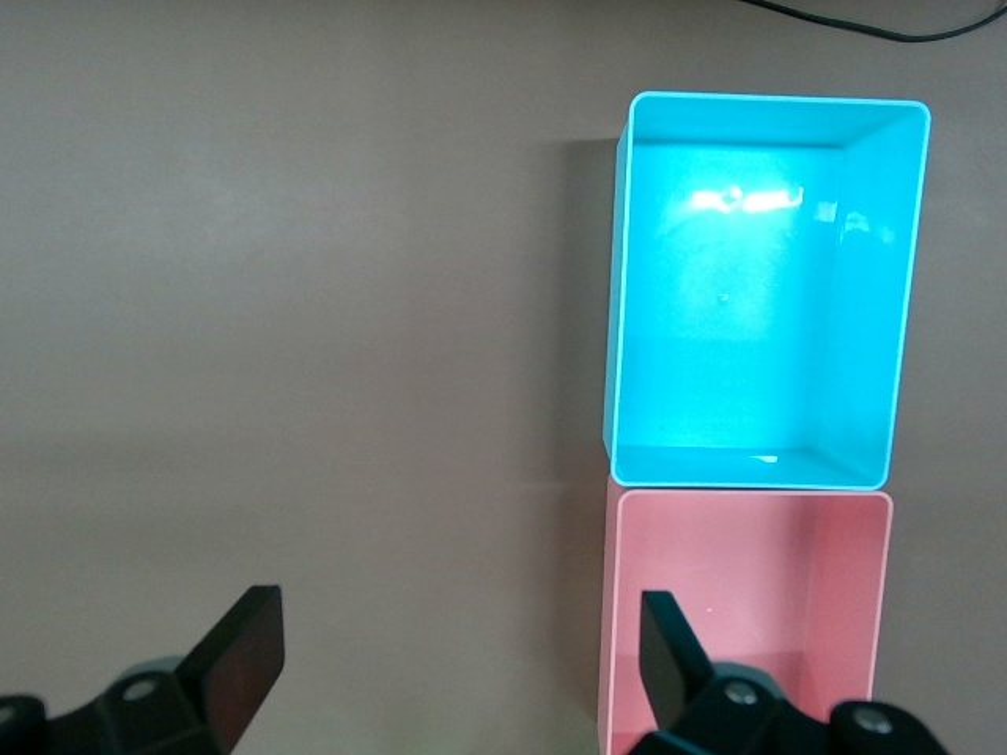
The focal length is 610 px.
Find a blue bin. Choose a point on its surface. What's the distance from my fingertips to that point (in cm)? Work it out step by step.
Where the fingertips would meet: pixel (467, 601), depth ≈ 16.4 cm
Blue bin: pixel (767, 211), depth ≈ 58.4 cm
Ahead = object depth - fingertip depth = 58.4 - 16.4 = 42.0 cm
Right of the fingertips ≈ 26.1 cm
Down from the fingertips ≈ -22.2 cm
Straight-line distance = √(ahead² + right² + down²) = √(42.0² + 26.1² + (-22.2)²) = 54.2 cm
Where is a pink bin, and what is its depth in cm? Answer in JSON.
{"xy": [774, 574], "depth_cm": 63.2}
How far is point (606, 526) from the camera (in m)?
0.616
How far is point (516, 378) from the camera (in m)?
0.603
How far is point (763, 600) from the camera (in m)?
0.636
